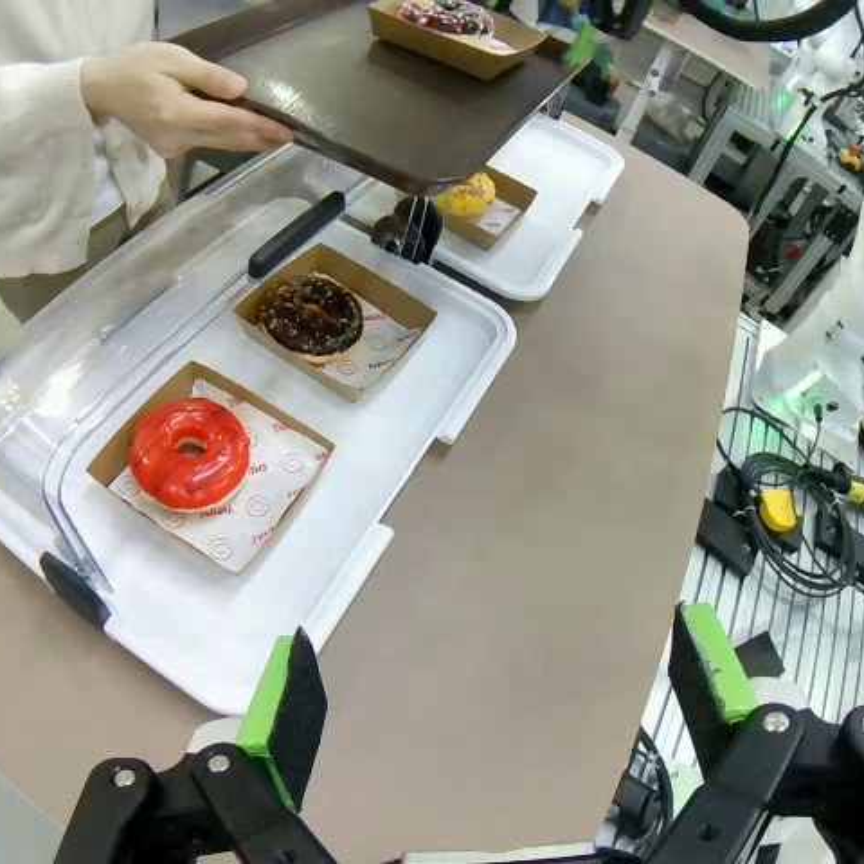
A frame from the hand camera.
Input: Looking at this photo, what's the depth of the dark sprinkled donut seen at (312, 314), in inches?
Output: Depth: 22.1 in.
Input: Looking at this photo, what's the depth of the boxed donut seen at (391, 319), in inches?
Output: Depth: 24.2 in.
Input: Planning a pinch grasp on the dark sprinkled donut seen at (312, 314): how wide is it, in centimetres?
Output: About 9.2 cm.
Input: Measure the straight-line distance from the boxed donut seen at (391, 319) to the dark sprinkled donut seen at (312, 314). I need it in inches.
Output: roughly 3.3 in
